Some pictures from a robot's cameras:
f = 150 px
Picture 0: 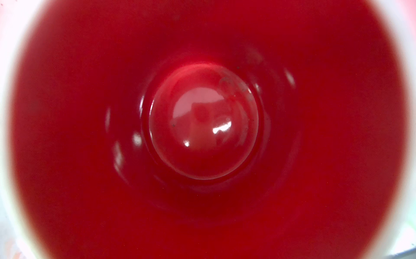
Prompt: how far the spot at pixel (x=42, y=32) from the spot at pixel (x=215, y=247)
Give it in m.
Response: about 0.09 m

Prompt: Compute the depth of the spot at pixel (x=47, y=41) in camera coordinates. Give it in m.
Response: about 0.04 m

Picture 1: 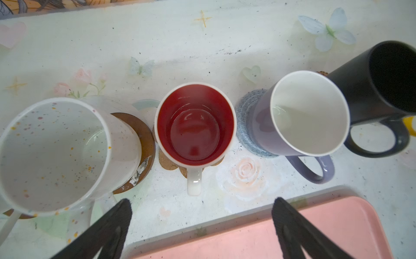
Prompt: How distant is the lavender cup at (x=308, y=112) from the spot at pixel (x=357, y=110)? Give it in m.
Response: about 0.05 m

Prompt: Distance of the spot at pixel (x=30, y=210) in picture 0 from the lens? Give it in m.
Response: about 0.03 m

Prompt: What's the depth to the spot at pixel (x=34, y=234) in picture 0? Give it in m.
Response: about 0.03 m

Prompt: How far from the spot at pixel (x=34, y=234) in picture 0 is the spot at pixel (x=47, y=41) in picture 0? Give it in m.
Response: about 0.05 m

